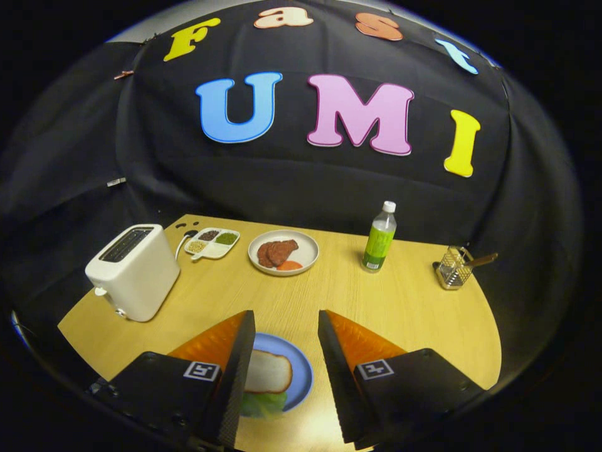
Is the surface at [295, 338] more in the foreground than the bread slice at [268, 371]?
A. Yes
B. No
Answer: B. No
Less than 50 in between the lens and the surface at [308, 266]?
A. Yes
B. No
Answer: A. Yes
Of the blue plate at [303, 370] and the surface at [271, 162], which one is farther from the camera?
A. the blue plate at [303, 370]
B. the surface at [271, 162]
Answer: B. the surface at [271, 162]
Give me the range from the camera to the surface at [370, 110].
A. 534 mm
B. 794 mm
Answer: A. 534 mm
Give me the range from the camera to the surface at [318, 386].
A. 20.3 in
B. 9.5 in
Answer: B. 9.5 in
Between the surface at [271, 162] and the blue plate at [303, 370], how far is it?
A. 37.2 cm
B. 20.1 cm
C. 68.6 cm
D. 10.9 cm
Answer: C. 68.6 cm
